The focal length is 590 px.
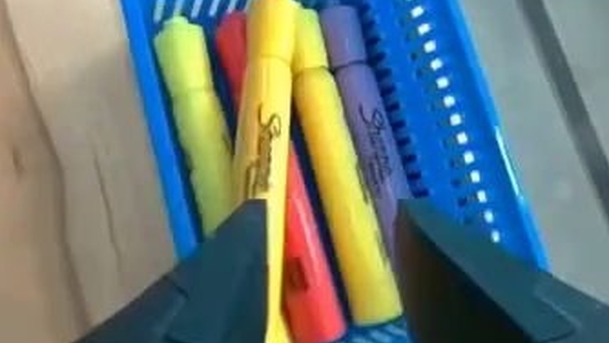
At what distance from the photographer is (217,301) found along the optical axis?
6.8 cm

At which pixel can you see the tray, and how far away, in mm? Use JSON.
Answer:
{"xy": [436, 44], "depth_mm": 208}

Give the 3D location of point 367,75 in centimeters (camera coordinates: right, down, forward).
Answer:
(2.4, -3.7, 22.8)

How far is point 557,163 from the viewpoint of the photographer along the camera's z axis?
1402 mm

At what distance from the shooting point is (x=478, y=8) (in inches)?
55.66

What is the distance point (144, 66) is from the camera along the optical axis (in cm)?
15.6

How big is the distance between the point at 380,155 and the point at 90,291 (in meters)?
0.111

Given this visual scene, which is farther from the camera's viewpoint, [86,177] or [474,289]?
[86,177]

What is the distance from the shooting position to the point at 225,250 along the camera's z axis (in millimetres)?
82

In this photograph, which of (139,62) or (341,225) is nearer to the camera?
(139,62)

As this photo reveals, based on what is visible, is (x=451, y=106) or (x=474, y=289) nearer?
(x=474, y=289)

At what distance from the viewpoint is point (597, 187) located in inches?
56.46

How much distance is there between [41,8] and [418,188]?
0.152 m

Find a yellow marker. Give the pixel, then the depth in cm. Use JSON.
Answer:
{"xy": [268, 115], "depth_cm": 19.0}

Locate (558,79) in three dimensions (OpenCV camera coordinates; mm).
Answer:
(625, -228, 1465)

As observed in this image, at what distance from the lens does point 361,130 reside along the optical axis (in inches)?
8.80

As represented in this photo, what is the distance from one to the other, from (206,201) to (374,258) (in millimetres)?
63

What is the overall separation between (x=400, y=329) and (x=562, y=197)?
4.251 ft

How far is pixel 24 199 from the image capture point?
0.620 ft
